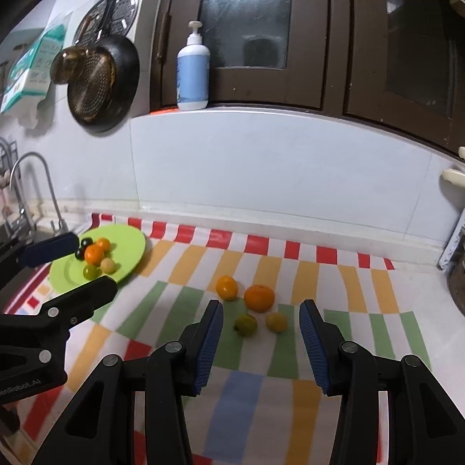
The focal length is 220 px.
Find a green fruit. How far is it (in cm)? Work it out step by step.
Pixel: (246, 325)
Edge pixels: (237, 317), (254, 333)
Span in pixels = √((254 − 237)² + (333 − 317)²) = 23 px
True span ≈ 2.9 cm
Depth = focal length × true span ÷ span in pixels = 220 × 2.9 ÷ 23 = 27.7 cm
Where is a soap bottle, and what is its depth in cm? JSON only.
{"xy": [189, 92], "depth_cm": 30.6}
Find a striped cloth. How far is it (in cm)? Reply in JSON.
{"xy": [260, 409], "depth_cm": 18.4}
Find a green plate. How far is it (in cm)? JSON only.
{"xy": [127, 239], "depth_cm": 39.0}
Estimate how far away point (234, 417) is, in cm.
17.4
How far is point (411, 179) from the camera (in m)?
0.33
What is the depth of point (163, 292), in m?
0.31
